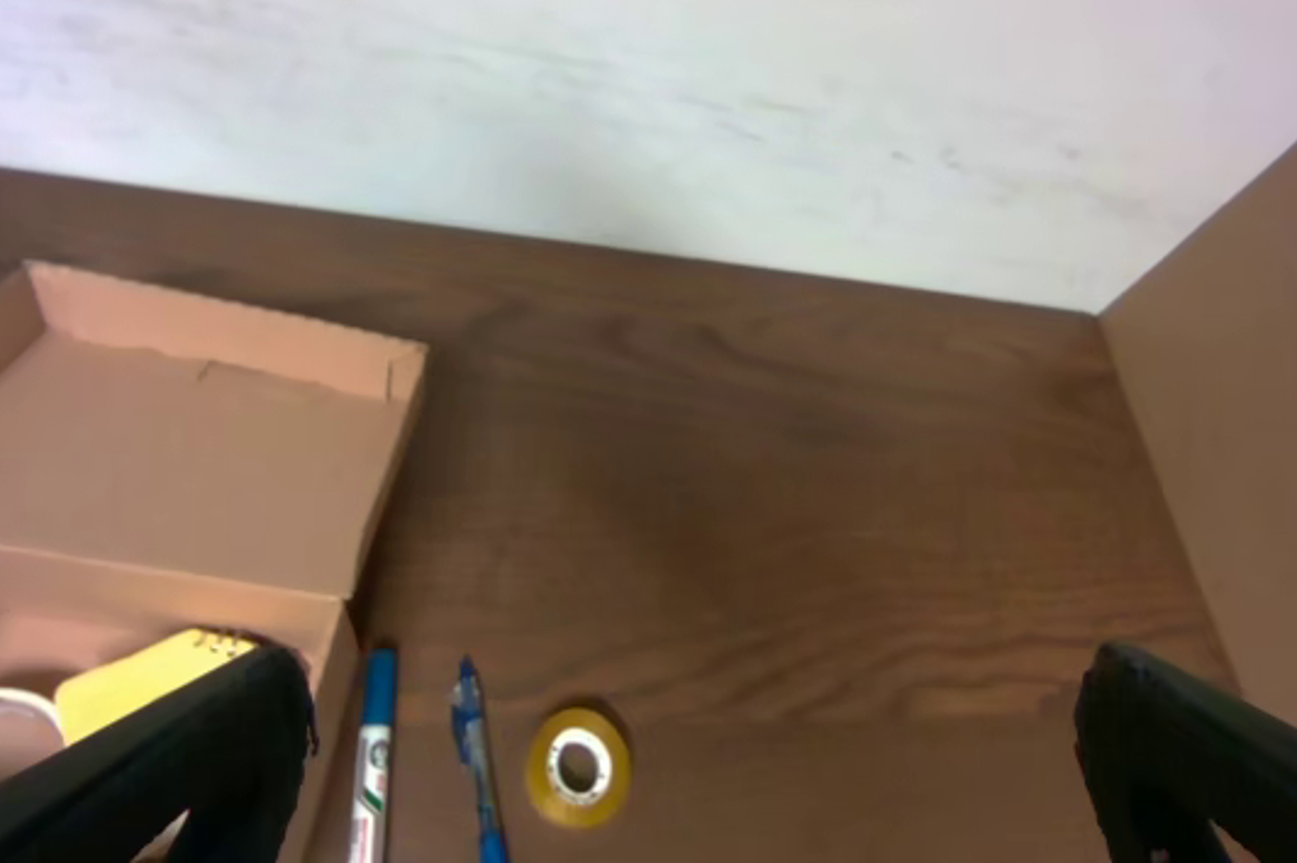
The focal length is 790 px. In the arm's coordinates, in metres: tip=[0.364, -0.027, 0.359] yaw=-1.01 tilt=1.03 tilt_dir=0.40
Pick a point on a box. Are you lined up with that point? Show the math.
Box: pixel (162, 427)
Spot straight below the gripper: below the image
Offset right in the image ~ -0.194 m
Offset up in the image ~ 0.182 m
Image right, in the arm's axes = (cos(yaw), sin(yaw)) = (cos(-1.01), sin(-1.01)) = (0.532, -0.847)
Image up, in the arm's axes = (-sin(yaw), cos(yaw)) = (0.847, 0.532)
Move = offset right * image right + offset up * image up = -0.194 * (0.532, -0.847) + 0.182 * (0.847, 0.532) = (0.051, 0.261) m
Target = tip + move = (0.364, -0.027) + (0.051, 0.261) = (0.415, 0.234) m
Length of the move = sqrt(0.051**2 + 0.261**2) = 0.266 m
Lined up (within 0.02 m)? 0.266 >= 0.02, so no
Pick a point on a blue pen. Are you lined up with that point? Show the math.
Blue pen: pixel (469, 693)
Spot straight below the gripper: below the image
Offset right in the image ~ -0.032 m
Offset up in the image ~ 0.086 m
Image right, in the arm's axes = (cos(yaw), sin(yaw)) = (cos(-1.01), sin(-1.01)) = (0.532, -0.847)
Image up, in the arm's axes = (-sin(yaw), cos(yaw)) = (0.847, 0.532)
Move = offset right * image right + offset up * image up = -0.032 * (0.532, -0.847) + 0.086 * (0.847, 0.532) = (0.056, 0.073) m
Target = tip + move = (0.364, -0.027) + (0.056, 0.073) = (0.420, 0.046) m
Length of the move = sqrt(0.056**2 + 0.073**2) = 0.092 m
Lined up (within 0.02 m)? 0.092 >= 0.02, so no
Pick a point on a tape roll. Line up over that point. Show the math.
Tape roll: pixel (579, 793)
Spot straight below the gripper: below the image
Offset right in the image ~ 0.031 m
Offset up in the image ~ 0.038 m
Image right, in the arm's axes = (cos(yaw), sin(yaw)) = (cos(-1.01), sin(-1.01)) = (0.532, -0.847)
Image up, in the arm's axes = (-sin(yaw), cos(yaw)) = (0.847, 0.532)
Move = offset right * image right + offset up * image up = 0.031 * (0.532, -0.847) + 0.038 * (0.847, 0.532) = (0.049, -0.006) m
Target = tip + move = (0.364, -0.027) + (0.049, -0.006) = (0.413, -0.033) m
Length of the move = sqrt(0.049**2 + (-0.006)**2) = 0.049 m
Lined up to begin with (within 0.02 m)? 0.049 >= 0.02, so no
